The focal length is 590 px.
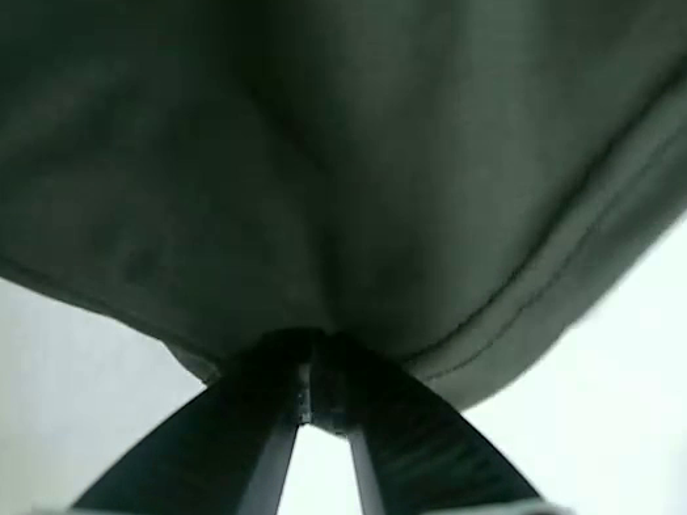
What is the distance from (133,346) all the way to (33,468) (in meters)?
0.042

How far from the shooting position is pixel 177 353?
131 millimetres

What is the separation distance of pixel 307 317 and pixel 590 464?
0.078 metres

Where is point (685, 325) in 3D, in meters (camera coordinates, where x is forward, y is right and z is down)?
(0.130, 0.076, 0.015)

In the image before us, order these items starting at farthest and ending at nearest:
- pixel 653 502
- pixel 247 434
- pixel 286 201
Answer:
pixel 653 502
pixel 286 201
pixel 247 434

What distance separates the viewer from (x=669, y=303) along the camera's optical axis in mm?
129

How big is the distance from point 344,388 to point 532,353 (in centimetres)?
4.7

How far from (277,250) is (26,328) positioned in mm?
58

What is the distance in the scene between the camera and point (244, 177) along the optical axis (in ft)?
0.389

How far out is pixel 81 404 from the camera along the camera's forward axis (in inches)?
5.35

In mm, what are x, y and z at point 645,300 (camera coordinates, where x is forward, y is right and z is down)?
(128, 66, 9)

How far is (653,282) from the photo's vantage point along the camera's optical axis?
127 millimetres

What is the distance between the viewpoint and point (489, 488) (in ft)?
0.276

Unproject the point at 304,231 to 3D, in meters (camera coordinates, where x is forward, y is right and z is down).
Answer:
(0.122, -0.008, -0.005)

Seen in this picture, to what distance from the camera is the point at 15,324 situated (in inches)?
5.12

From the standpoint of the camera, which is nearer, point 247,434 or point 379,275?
point 247,434

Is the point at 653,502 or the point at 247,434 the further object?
the point at 653,502

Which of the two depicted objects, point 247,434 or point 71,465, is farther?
point 71,465

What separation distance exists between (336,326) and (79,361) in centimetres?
5.7

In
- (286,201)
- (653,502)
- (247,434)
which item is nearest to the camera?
(247,434)

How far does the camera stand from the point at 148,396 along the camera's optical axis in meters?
0.135

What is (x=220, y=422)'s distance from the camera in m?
0.100

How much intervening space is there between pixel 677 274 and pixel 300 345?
83mm
